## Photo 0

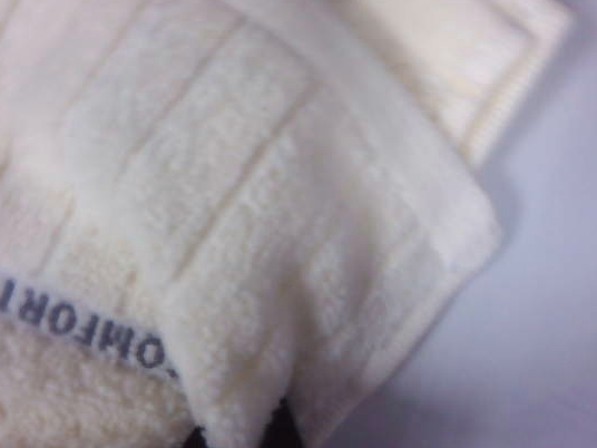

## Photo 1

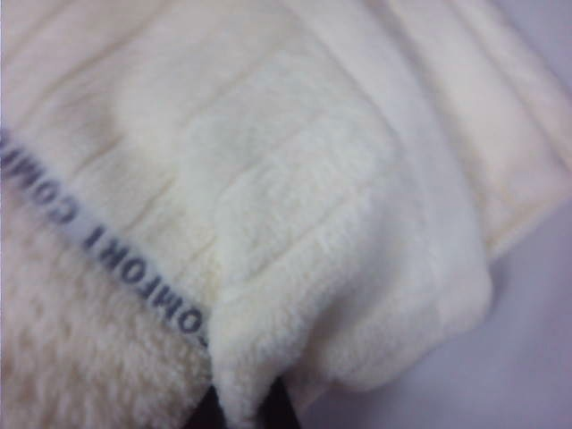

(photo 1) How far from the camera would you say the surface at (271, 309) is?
9.2 cm.
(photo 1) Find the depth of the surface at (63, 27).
10.7 cm.
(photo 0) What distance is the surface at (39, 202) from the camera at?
10.7 cm.
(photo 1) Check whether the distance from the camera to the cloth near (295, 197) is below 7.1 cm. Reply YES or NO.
NO.
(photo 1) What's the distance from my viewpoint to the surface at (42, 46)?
10.6 cm.
